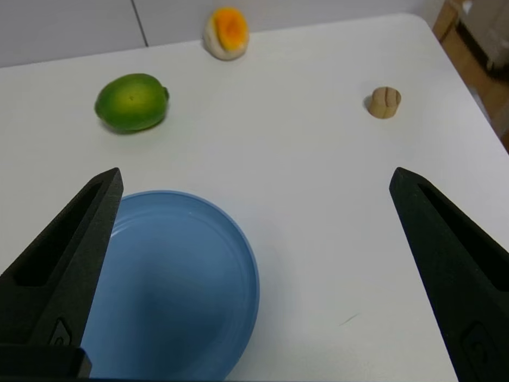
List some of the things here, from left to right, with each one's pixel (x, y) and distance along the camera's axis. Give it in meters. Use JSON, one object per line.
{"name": "green lime", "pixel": [133, 102], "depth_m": 0.388}
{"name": "blue plate", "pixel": [176, 297], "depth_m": 0.317}
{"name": "halved boiled egg", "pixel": [226, 35], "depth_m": 0.468}
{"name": "wooden cork", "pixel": [384, 102], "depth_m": 0.396}

